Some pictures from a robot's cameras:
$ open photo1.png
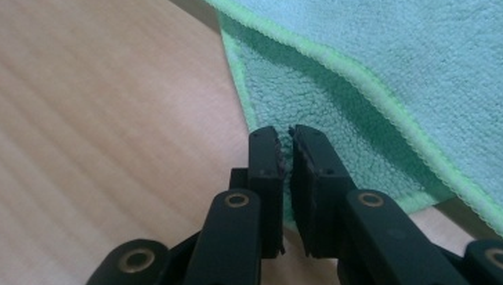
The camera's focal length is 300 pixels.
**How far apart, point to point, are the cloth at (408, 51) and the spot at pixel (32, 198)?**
It's about 15.2 cm.

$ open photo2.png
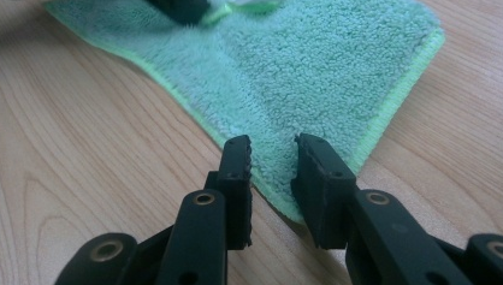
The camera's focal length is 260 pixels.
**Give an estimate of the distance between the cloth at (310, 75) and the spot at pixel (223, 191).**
Approximately 7.6 cm.

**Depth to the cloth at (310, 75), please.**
12.2 cm from the camera.

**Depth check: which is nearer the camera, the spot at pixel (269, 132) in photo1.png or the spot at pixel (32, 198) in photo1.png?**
The spot at pixel (269, 132) in photo1.png, I think.

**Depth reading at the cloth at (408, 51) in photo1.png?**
It's 9.9 cm away.

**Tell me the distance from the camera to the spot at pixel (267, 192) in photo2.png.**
9.5 cm from the camera.

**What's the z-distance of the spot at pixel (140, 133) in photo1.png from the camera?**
12.7 cm.

